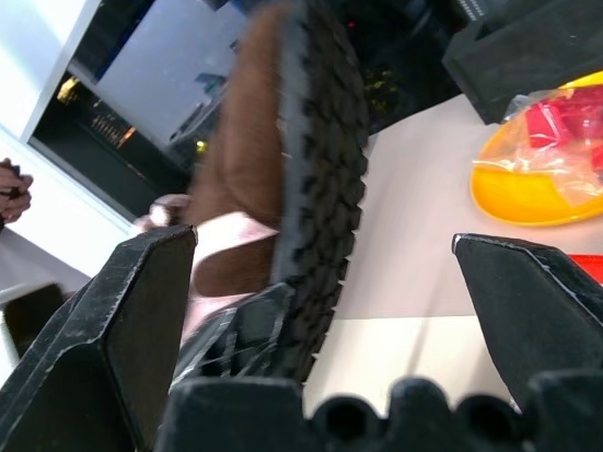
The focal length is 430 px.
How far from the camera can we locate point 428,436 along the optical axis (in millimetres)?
47

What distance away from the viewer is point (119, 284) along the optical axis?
0.066m

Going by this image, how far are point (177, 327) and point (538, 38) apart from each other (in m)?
0.465

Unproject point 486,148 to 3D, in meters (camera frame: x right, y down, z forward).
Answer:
(0.202, -0.085, 0.470)

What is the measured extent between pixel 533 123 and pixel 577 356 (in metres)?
0.417

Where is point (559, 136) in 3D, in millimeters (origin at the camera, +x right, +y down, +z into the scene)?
(236, -82, 393)

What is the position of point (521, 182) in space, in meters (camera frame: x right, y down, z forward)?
(0.216, -0.043, 0.425)

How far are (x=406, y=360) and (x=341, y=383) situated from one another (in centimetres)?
7.1

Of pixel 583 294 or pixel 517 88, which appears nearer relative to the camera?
pixel 583 294

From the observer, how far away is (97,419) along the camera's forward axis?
62 mm

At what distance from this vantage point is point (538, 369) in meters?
0.072

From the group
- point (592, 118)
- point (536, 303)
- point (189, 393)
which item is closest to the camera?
point (189, 393)

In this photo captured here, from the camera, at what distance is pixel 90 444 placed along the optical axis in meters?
0.062

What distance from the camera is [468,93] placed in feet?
1.632

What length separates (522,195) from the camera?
0.413m

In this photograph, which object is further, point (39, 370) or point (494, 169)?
point (494, 169)

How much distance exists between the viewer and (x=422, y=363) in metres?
0.361

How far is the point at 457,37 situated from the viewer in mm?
501

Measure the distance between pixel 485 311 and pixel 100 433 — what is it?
76 millimetres

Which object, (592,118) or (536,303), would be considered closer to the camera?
(536,303)

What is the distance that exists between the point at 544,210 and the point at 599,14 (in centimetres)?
17.9

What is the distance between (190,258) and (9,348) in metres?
0.090

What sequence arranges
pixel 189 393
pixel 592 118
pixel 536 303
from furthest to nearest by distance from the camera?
1. pixel 592 118
2. pixel 536 303
3. pixel 189 393
